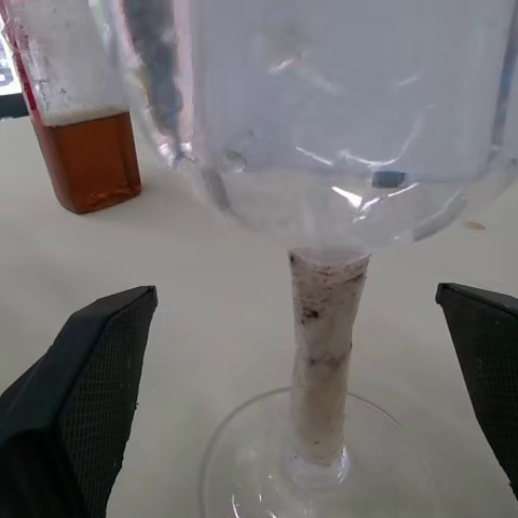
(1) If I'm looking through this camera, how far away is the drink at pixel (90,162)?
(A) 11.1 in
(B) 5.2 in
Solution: A
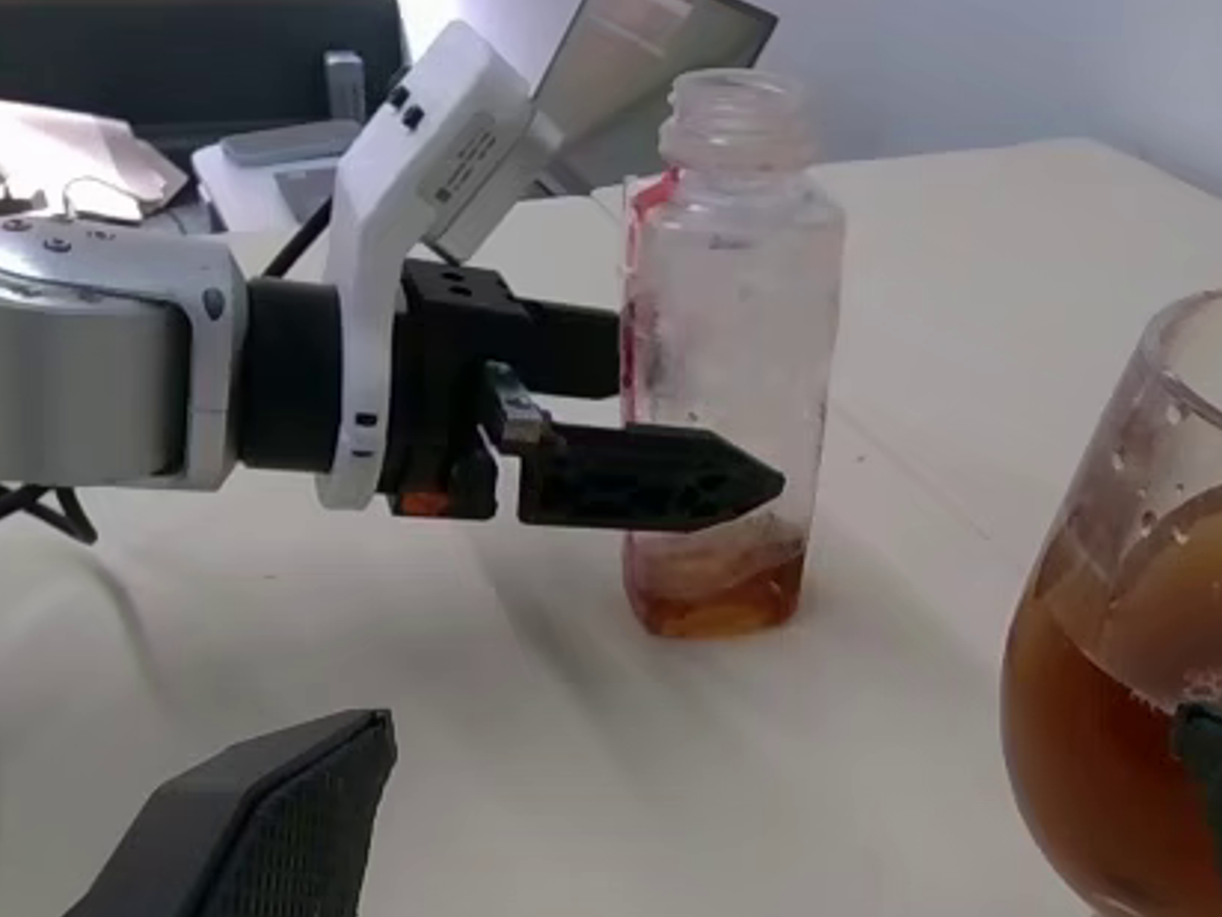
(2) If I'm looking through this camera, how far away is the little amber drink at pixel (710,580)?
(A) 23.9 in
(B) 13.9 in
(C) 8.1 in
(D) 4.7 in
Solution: B
